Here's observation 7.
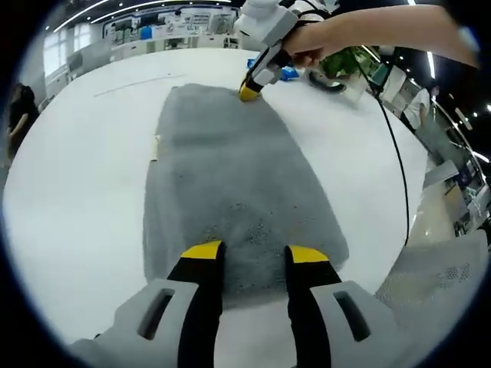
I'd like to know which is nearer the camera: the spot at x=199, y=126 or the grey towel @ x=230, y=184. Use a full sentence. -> Of the spot at x=199, y=126 and the grey towel @ x=230, y=184, the shallower in depth is the grey towel @ x=230, y=184.
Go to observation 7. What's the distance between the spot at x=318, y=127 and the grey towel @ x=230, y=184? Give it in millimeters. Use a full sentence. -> Taking depth into account, the spot at x=318, y=127 and the grey towel @ x=230, y=184 are 229 millimeters apart.
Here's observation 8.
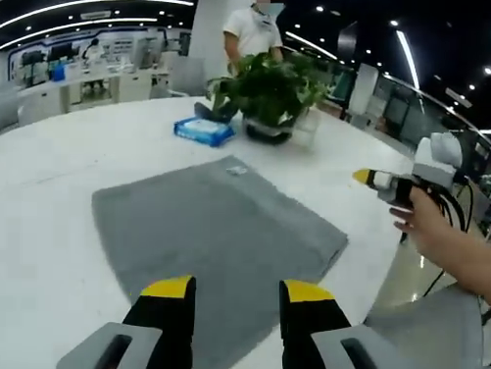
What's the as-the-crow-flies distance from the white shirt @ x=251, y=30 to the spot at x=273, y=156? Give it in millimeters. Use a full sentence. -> In the real scene, the white shirt @ x=251, y=30 and the spot at x=273, y=156 are separated by 1277 millimeters, point to point.
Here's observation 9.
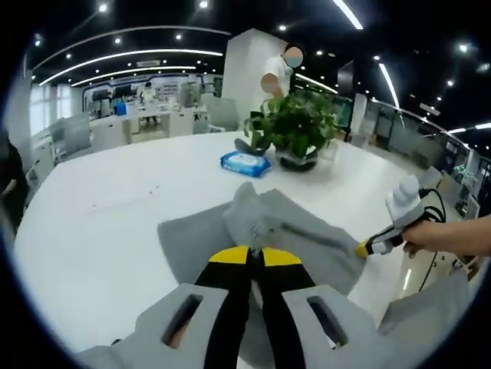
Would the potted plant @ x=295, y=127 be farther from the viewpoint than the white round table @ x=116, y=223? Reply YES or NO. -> YES.
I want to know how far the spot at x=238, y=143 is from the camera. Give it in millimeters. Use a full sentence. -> The estimated depth of the spot at x=238, y=143 from the camera is 681 millimeters.
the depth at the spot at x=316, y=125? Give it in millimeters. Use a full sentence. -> The distance between the camera and the spot at x=316, y=125 comes out to 525 millimeters.
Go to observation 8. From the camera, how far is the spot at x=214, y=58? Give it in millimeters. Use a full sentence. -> The depth at the spot at x=214, y=58 is 2824 millimeters.
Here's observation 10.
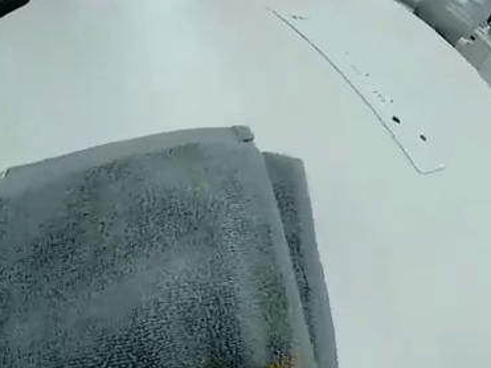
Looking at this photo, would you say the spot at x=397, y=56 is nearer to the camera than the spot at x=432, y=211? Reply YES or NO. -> NO.
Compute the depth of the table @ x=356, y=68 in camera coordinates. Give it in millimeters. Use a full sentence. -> From the viewpoint of this photo, the table @ x=356, y=68 is 285 millimeters away.
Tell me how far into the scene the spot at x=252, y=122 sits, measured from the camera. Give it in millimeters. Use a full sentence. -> The photo places the spot at x=252, y=122 at a depth of 199 millimeters.
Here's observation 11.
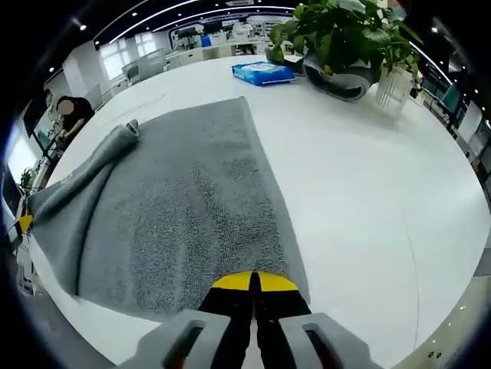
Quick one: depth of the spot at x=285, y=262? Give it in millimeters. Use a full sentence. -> In this image, the depth of the spot at x=285, y=262 is roughly 121 millimeters.
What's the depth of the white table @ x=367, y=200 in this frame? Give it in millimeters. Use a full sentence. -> Seen from the camera, the white table @ x=367, y=200 lies at a depth of 150 millimeters.
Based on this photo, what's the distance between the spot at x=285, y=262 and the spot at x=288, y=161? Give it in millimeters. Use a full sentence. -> A string stretched from the spot at x=285, y=262 to the spot at x=288, y=161 would measure 112 millimeters.
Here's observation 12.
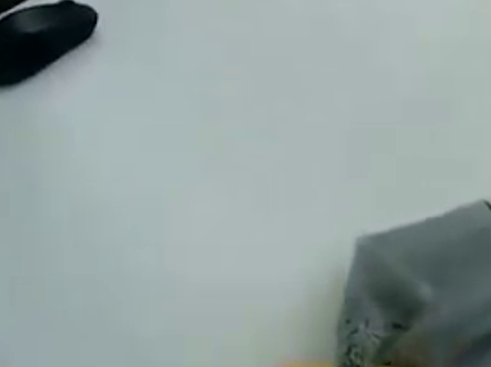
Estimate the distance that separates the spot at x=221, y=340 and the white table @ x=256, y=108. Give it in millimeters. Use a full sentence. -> As the crow flies, the spot at x=221, y=340 to the white table @ x=256, y=108 is 135 millimeters.
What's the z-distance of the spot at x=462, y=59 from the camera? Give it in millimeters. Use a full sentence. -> In camera coordinates, the spot at x=462, y=59 has a depth of 307 millimeters.
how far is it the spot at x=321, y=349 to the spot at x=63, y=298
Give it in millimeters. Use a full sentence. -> Taking depth into account, the spot at x=321, y=349 and the spot at x=63, y=298 are 102 millimeters apart.
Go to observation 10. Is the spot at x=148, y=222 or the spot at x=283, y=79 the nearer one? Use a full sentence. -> Of the spot at x=148, y=222 and the spot at x=283, y=79, nearest the camera position is the spot at x=148, y=222.
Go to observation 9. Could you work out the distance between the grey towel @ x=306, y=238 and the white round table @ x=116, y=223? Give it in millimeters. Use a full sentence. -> The actual distance between the grey towel @ x=306, y=238 and the white round table @ x=116, y=223 is close to 449 millimeters.
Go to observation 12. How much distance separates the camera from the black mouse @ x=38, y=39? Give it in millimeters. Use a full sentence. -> Relative to the camera, the black mouse @ x=38, y=39 sits at a depth of 223 millimeters.
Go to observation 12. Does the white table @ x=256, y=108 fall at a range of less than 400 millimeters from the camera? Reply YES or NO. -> YES.
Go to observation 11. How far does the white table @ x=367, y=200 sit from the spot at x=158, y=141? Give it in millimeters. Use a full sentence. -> The spot at x=158, y=141 and the white table @ x=367, y=200 sit about 306 millimeters from each other.
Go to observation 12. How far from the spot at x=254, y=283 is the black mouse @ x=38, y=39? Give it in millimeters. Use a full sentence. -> Measured in 3D, the distance from the black mouse @ x=38, y=39 to the spot at x=254, y=283 is 214 millimeters.
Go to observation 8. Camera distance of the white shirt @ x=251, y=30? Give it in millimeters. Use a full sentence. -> The estimated depth of the white shirt @ x=251, y=30 from the camera is 1264 millimeters.
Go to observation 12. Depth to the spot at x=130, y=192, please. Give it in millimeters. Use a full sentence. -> The camera is separated from the spot at x=130, y=192 by 175 millimeters.
